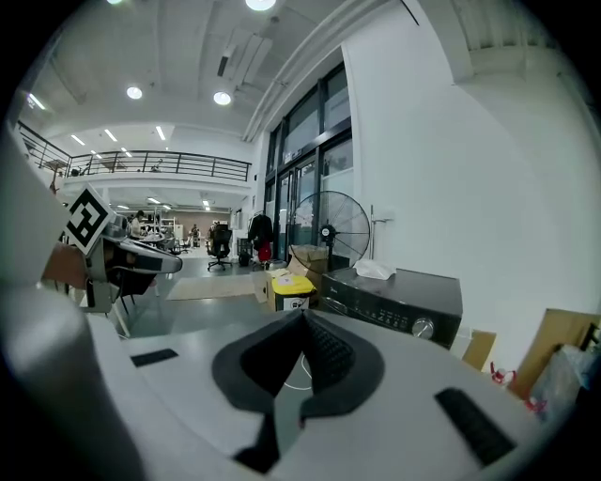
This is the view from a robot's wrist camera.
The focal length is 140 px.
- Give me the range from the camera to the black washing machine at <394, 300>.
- 0.40 meters.
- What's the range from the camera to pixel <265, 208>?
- 4.51 meters.
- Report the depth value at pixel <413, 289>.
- 0.46 meters.
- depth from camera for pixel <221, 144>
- 4.59 meters.
